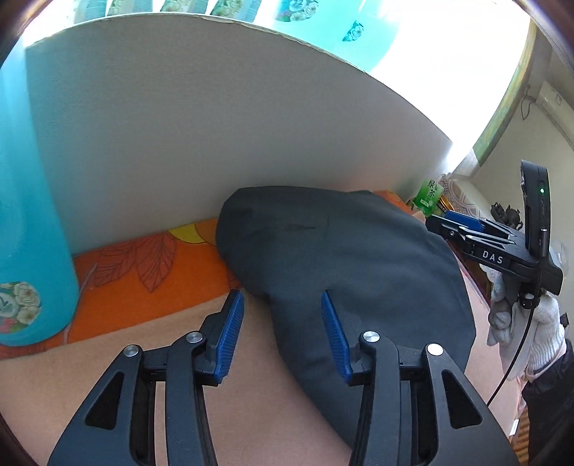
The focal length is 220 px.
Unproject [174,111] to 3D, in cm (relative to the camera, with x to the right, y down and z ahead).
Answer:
(-7.5, -8.6, 12.1)

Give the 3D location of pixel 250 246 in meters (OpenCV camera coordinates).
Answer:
(-0.027, 0.007, 0.175)

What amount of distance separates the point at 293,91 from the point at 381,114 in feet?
0.464

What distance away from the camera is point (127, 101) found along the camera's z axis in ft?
0.308

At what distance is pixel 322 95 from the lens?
174 mm

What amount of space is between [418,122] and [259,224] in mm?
322

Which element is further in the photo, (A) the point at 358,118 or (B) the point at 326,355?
(A) the point at 358,118

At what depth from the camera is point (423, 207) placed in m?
0.443

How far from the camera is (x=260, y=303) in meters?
0.163

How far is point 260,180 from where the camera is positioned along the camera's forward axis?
0.731 ft

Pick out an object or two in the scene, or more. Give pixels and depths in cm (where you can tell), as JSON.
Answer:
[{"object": "orange leaf-print cloth", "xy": [136, 265], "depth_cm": 14.8}, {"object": "dark grey pants", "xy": [351, 258]}, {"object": "turquoise bottle", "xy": [29, 215]}]

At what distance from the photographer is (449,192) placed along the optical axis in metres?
0.661

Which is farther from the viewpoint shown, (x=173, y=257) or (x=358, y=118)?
(x=358, y=118)

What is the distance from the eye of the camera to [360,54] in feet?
0.736

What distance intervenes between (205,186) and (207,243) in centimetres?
5.2

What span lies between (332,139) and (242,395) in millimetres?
255

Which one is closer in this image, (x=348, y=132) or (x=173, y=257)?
(x=173, y=257)

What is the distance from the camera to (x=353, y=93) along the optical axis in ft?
0.608
